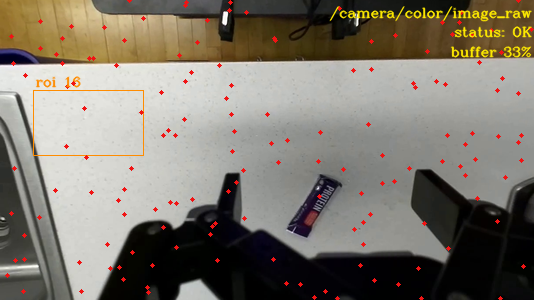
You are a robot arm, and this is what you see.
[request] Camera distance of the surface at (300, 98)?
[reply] Close to 0.582 m.
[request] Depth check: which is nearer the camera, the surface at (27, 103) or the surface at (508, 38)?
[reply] That's the surface at (27, 103).
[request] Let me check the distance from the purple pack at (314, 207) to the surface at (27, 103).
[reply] My estimate is 0.545 m.
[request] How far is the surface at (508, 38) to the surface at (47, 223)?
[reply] About 1.876 m, straight-line.
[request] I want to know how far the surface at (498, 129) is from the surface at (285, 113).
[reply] ~0.434 m
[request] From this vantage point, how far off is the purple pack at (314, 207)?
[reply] Depth: 0.637 m.
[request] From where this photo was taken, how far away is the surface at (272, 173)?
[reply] It's about 0.623 m away.
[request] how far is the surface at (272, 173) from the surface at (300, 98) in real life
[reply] About 0.154 m apart.
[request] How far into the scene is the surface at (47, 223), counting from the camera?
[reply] Approximately 0.608 m.
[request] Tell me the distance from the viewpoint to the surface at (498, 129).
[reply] It's 0.642 m away.
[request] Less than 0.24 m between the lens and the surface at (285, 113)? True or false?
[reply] false
